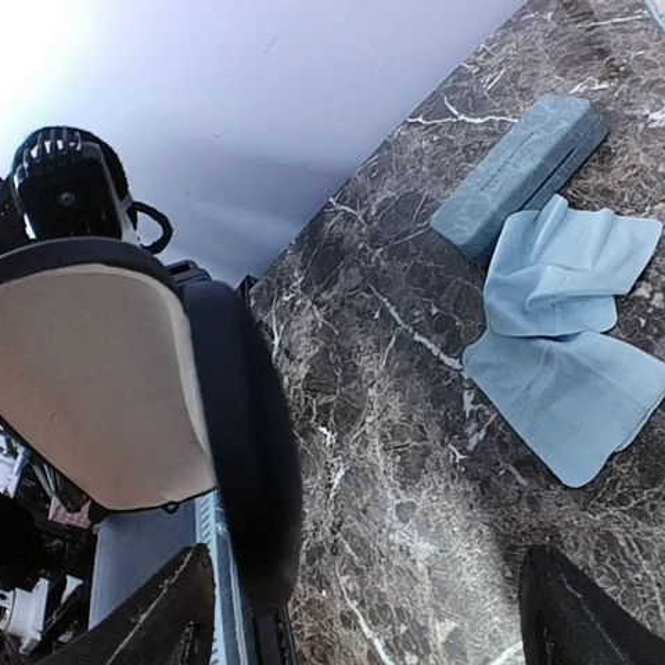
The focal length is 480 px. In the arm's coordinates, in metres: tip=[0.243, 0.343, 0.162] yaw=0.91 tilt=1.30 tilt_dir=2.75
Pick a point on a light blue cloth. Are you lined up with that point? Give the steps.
Light blue cloth: at (577, 391)
Where the gripper would land if lowered vertically: (595, 612)
Error right in the image ≈ 0.019 m (as if seen from straight overhead; perspective puts the point's pixel left of the landing spot)
Error up in the image ≈ 0.115 m
Image right, in the arm's axes = (cos(yaw), sin(yaw)) = (cos(0.91), sin(0.91)) = (0.614, 0.790)
Image up, in the arm's axes = (-sin(yaw), cos(yaw)) = (-0.790, 0.614)
Move = error right × image right + error up × image up = 0.019 × (0.614, 0.790) + 0.115 × (-0.790, 0.614) = (-0.079, 0.086) m
Goal = tip + move = (0.243, 0.343) + (-0.079, 0.086) = (0.164, 0.429) m
Distance to move = √((-0.079)² + 0.086²) = 0.117 m
Lined up (within 0.02 m)? 0.117 ≥ 0.02, so no
